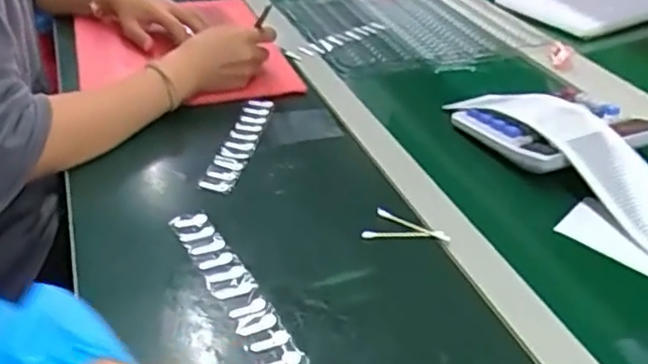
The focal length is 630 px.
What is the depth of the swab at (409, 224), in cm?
57.3
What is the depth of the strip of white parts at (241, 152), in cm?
69.2
